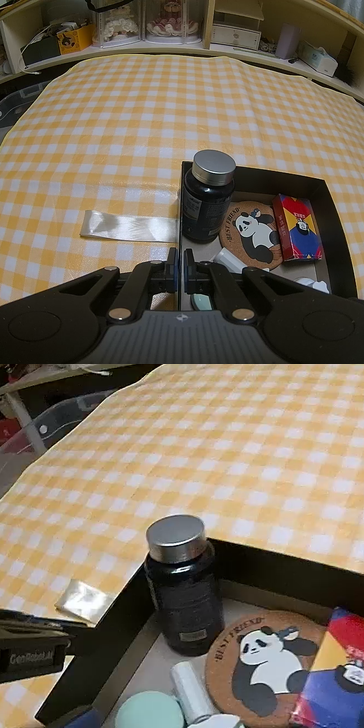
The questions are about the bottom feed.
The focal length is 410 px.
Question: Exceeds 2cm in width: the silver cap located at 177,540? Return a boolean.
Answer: true

